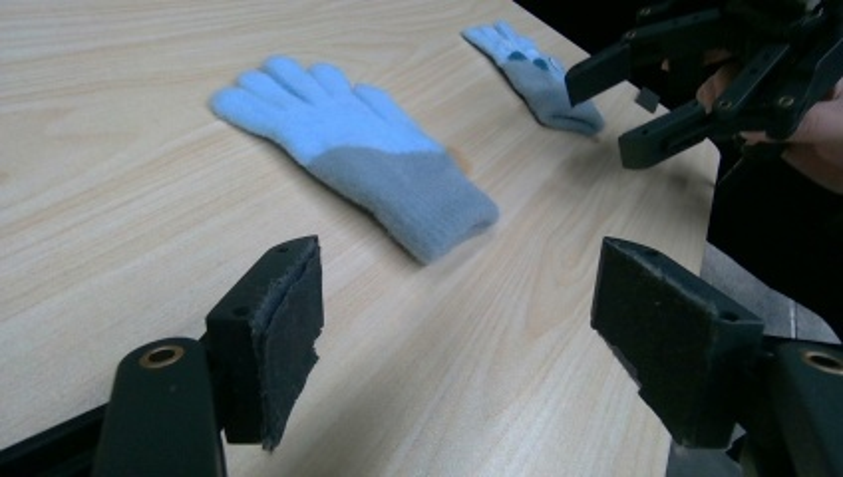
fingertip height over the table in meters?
0.053

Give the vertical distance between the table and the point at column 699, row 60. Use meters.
0.077

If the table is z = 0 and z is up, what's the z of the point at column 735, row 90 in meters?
0.088

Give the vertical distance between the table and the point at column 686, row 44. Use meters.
0.083

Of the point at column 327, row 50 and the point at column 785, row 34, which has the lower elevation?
point at column 327, row 50

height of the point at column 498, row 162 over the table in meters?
0.000

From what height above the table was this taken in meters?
0.135

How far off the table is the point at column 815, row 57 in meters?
0.111

